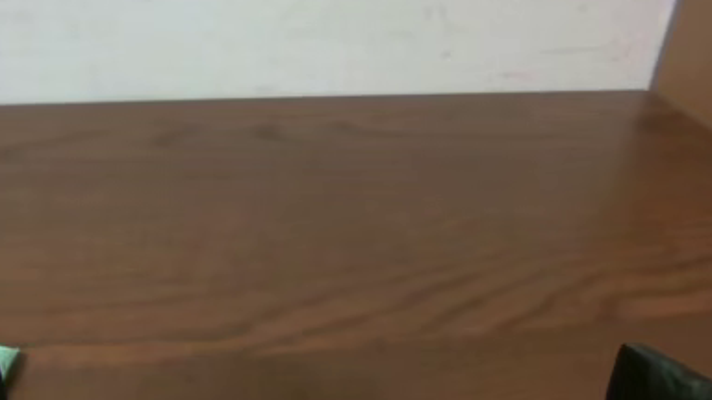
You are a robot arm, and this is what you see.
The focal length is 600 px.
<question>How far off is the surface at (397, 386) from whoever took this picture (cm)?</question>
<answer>31.6 centimeters</answer>
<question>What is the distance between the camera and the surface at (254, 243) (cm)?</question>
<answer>40.3 centimeters</answer>
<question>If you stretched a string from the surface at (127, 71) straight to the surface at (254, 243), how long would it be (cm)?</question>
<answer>25.8 centimeters</answer>
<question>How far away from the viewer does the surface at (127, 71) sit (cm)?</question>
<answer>54.9 centimeters</answer>
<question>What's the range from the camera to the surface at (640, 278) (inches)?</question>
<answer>16.4 inches</answer>
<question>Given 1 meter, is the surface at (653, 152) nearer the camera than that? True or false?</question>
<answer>true</answer>
